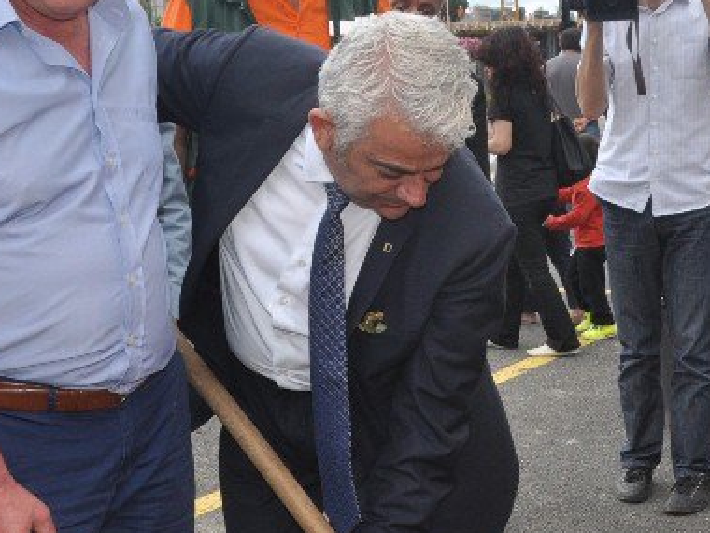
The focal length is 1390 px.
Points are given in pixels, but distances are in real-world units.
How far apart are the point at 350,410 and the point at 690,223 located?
104 inches

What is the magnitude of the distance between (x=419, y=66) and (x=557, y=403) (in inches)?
180

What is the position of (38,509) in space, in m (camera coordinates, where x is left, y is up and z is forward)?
(0.58, -0.45, 2.62)

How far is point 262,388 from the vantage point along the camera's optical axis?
10.4ft

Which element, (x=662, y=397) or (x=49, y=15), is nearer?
(x=49, y=15)

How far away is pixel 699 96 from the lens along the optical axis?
538 cm

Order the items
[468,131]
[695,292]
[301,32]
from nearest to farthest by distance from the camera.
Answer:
1. [468,131]
2. [301,32]
3. [695,292]

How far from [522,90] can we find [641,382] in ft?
9.53

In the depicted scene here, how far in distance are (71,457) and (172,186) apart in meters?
0.64

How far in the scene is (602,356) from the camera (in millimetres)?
8022

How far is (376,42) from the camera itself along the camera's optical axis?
2.71m

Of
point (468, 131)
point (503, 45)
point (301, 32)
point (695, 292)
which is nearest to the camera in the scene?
point (468, 131)

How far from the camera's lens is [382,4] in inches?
191

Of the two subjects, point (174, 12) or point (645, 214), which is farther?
point (645, 214)

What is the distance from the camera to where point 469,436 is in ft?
10.0

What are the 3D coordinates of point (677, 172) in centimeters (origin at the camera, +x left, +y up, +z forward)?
(-122, 36, 523)

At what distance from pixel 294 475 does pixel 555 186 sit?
16.9 feet

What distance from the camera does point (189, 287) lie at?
3169 millimetres

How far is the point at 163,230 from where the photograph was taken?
305 cm

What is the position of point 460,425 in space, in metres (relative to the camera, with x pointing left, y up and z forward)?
(-0.23, -0.34, 2.96)

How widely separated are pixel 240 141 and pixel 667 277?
109 inches

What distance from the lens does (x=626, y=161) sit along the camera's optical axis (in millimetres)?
5337

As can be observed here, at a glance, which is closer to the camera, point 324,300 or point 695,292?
point 324,300
